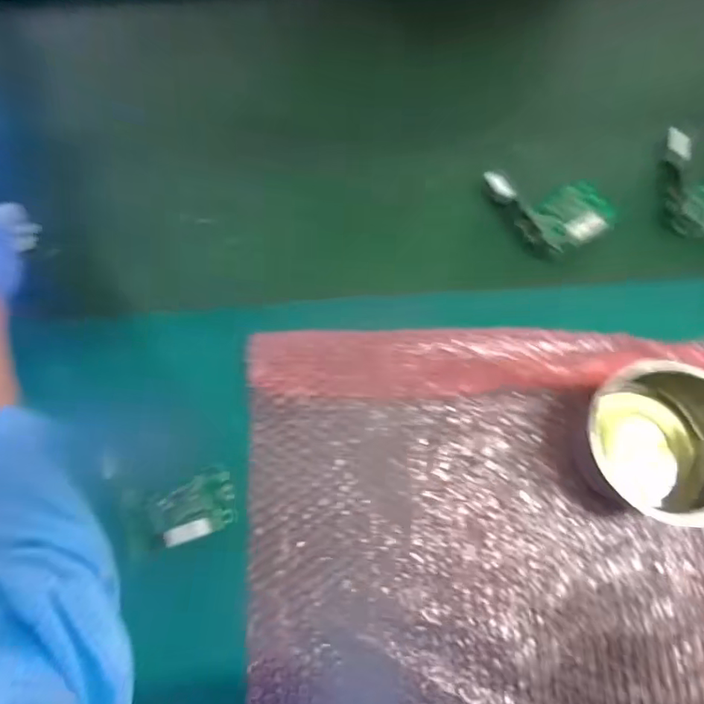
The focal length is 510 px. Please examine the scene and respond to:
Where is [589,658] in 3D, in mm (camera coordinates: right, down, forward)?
(195, 252, 405)

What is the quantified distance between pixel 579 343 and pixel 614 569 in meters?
0.197

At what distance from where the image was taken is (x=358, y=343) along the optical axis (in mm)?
463

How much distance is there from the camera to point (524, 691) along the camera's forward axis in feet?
1.301

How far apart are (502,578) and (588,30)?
78.3 cm

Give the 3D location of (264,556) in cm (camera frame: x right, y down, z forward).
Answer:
(-7.6, 17.7, 42.7)

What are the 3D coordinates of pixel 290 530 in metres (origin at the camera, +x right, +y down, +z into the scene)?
(-0.054, 0.157, 0.434)

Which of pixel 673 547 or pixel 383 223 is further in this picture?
pixel 383 223

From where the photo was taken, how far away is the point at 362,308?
54.1cm

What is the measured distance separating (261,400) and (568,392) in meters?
0.279

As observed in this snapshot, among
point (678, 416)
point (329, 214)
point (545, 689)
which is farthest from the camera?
point (329, 214)

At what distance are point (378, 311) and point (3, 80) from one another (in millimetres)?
513

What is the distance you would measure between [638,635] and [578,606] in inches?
2.07

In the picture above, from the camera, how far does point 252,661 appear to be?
1.313 ft

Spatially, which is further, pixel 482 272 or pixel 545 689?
pixel 482 272

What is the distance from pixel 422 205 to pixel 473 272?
0.089 meters

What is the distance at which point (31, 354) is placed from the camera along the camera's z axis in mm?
428

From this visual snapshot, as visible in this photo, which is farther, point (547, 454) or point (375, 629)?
point (547, 454)

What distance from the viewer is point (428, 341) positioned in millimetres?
462

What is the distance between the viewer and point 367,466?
453 millimetres

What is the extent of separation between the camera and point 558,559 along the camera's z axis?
428 millimetres

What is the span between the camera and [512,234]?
0.540 m

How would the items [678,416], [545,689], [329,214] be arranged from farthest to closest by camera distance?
[329,214], [678,416], [545,689]
